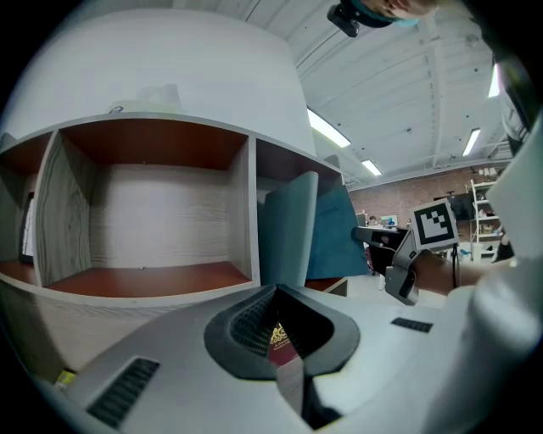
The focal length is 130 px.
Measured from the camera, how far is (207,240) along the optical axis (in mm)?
241

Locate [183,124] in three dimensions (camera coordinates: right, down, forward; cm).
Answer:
(-11.5, -12.2, 12.0)

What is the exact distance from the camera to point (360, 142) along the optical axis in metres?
2.258

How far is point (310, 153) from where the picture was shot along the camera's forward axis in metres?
0.456

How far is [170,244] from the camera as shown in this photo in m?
0.201

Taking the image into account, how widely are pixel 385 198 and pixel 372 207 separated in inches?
21.14

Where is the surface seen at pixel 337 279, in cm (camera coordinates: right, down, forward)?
(15.1, 14.5, 27.4)

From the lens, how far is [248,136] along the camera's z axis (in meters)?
0.165

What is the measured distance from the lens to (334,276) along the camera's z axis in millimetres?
256

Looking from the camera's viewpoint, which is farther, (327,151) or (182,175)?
(327,151)

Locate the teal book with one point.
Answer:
(289, 224)

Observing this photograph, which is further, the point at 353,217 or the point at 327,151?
the point at 327,151

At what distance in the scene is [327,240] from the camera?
28.6cm

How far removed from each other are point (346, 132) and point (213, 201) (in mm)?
2851

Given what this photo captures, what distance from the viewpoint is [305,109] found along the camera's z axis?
0.484 metres

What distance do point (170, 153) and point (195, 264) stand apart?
0.692 feet

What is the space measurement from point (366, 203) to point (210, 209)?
5.174 m

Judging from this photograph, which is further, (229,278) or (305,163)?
(305,163)
